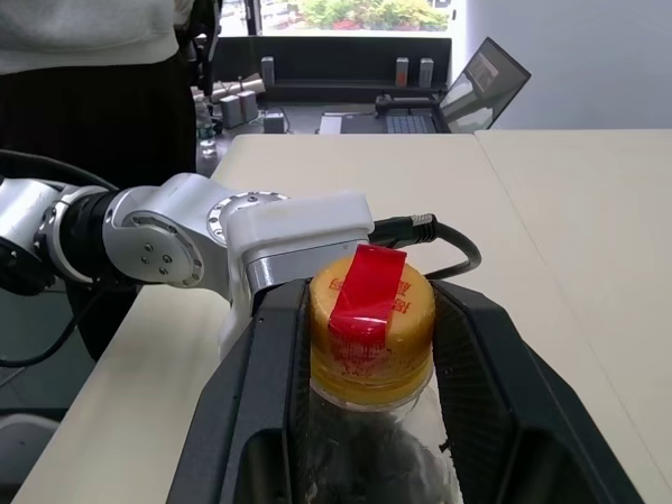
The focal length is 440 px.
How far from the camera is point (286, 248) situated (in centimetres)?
13.9

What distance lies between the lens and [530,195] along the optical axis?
1.728ft

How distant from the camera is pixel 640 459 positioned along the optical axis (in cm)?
27.1

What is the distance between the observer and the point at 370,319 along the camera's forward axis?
85 millimetres

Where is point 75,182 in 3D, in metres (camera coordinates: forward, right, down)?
(0.449, -0.271, -0.072)

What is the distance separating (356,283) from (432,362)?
0.080ft

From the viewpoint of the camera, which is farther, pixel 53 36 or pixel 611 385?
pixel 53 36

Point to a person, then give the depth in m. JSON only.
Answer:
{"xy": [73, 27], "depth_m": 0.669}

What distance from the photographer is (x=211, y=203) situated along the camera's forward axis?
0.24m

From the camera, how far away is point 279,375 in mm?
65

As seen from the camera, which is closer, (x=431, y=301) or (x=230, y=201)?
(x=431, y=301)

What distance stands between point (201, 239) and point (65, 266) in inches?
4.45

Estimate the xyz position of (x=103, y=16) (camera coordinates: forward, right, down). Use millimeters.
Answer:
(683, -369, -375)

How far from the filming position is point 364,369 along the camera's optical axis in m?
0.09

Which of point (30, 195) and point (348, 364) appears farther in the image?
point (30, 195)

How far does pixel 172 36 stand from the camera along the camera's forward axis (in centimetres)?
78.0

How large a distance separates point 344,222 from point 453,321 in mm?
70

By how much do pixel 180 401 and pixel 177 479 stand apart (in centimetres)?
27.3
